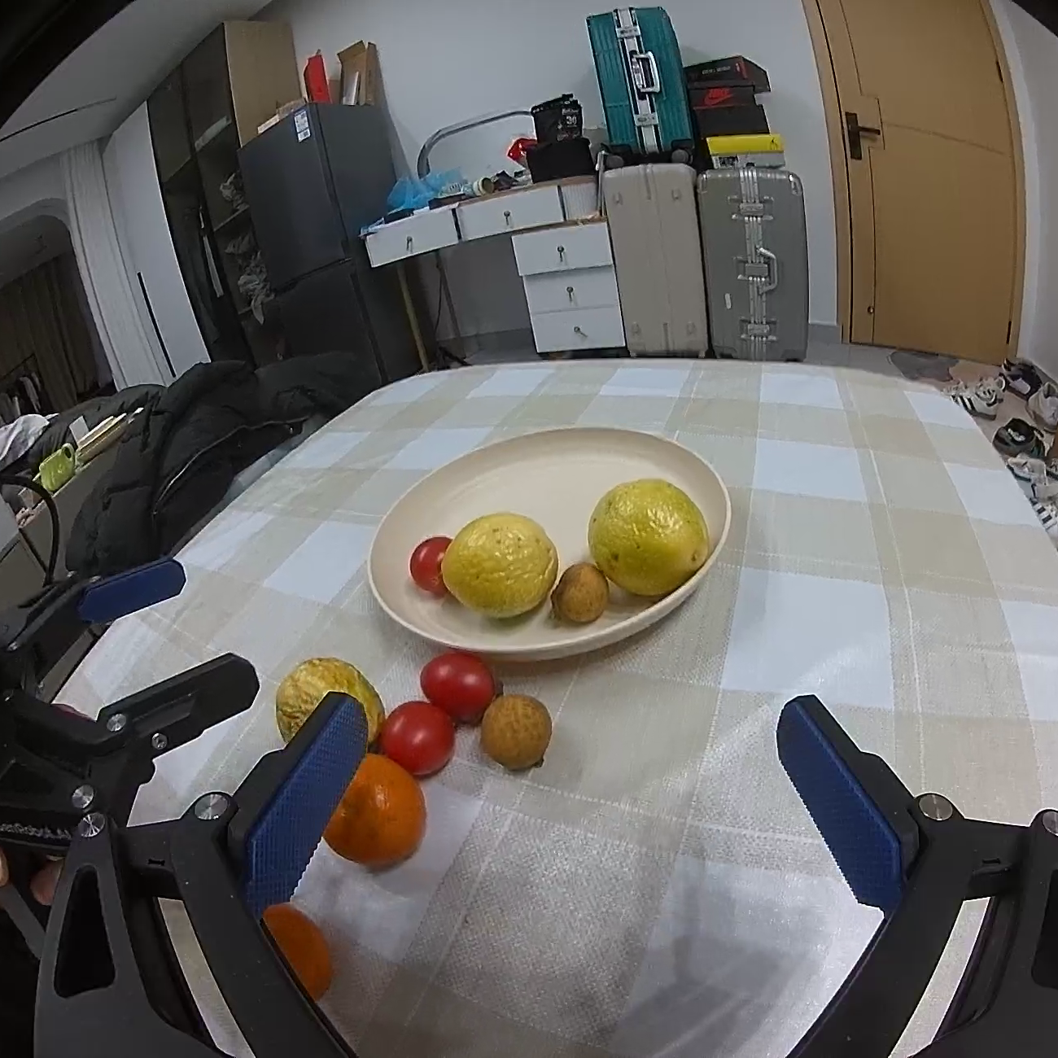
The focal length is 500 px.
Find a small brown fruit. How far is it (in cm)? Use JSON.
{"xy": [579, 601], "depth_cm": 22.6}
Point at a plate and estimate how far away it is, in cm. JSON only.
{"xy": [551, 475], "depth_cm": 34.6}
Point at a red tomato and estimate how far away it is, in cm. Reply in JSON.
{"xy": [416, 736], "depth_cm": 17.5}
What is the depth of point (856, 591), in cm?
23.2
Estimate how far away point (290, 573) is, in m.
0.311
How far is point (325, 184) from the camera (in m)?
1.763
